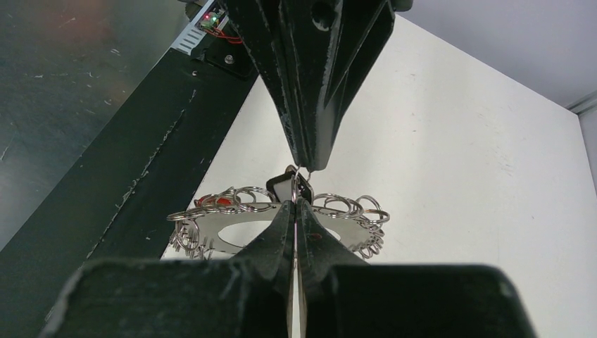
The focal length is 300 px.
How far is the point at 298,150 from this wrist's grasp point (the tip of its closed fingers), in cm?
2.9

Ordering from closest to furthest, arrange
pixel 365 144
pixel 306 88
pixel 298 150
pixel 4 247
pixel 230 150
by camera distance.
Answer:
pixel 306 88 < pixel 298 150 < pixel 4 247 < pixel 230 150 < pixel 365 144

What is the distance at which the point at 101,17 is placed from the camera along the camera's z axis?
0.412m

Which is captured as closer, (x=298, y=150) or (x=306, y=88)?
(x=306, y=88)

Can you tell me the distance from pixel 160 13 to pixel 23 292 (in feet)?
1.277

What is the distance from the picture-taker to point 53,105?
344 mm

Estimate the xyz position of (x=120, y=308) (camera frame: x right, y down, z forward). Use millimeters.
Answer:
(-18, 14, 30)

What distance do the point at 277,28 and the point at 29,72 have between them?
392 mm

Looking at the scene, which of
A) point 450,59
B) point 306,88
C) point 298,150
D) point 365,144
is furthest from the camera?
point 450,59

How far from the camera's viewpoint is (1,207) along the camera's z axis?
290 millimetres

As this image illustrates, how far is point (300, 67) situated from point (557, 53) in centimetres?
81.4

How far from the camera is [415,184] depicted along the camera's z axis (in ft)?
1.530

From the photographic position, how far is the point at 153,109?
0.380m

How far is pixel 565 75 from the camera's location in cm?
69.5

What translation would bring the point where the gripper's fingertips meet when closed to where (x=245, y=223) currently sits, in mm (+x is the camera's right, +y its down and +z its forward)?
(-62, 43, 208)

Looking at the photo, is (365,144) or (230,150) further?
(365,144)

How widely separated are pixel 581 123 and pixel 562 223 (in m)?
0.330

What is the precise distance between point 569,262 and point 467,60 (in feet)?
1.417

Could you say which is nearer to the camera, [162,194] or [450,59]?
[162,194]

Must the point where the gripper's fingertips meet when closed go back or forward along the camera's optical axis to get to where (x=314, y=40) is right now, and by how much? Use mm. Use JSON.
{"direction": "back", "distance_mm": 39}

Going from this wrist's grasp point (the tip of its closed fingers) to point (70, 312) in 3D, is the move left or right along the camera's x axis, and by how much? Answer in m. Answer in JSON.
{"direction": "left", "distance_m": 0.022}

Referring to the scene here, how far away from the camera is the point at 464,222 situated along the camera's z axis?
0.466 metres

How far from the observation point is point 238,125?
0.410 meters

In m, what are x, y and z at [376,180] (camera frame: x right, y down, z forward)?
(0.114, 0.013, 0.445)

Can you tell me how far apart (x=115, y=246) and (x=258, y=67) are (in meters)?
0.275

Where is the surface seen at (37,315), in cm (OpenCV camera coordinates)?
(-23.1, 12.7, 26.6)

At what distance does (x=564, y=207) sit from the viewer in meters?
0.559
